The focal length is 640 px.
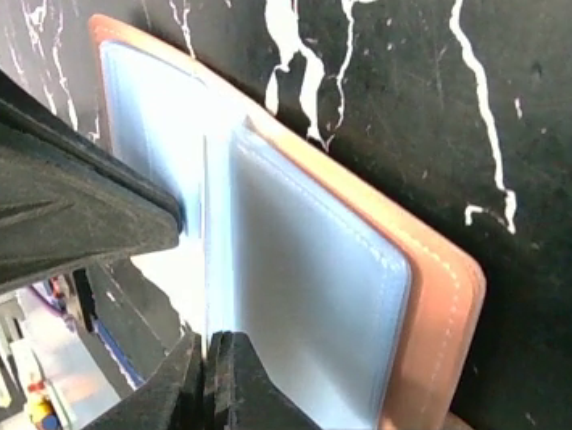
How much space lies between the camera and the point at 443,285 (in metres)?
0.110

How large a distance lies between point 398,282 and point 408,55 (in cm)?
4.0

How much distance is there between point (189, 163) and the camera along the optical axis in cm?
18.2

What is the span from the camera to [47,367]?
757 mm

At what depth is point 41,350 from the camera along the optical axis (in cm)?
76.6

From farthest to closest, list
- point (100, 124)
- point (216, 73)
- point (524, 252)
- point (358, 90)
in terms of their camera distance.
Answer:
point (100, 124) → point (216, 73) → point (358, 90) → point (524, 252)

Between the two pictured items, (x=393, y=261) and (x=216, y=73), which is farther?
(x=216, y=73)

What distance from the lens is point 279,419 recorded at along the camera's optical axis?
86 millimetres

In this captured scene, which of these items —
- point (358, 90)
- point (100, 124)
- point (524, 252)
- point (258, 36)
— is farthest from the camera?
point (100, 124)

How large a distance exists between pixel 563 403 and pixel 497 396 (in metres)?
0.015

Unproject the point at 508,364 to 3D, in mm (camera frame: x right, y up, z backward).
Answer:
(40, -27, -114)

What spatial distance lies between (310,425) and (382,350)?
43 millimetres

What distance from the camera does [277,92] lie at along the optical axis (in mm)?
147

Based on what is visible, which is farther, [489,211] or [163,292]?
[163,292]

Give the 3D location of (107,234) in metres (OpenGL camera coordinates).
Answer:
(-0.055, -0.006, -0.192)

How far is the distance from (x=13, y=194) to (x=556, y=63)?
146 millimetres

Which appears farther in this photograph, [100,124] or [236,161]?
[100,124]

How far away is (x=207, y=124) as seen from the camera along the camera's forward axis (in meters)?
0.167

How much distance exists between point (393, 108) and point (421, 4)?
19 millimetres

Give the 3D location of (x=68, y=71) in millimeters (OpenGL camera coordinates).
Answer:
(-94, 62, -273)

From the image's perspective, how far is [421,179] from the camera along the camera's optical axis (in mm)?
118

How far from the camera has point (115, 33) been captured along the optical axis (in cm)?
20.0

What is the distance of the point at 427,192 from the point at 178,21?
9.4 centimetres
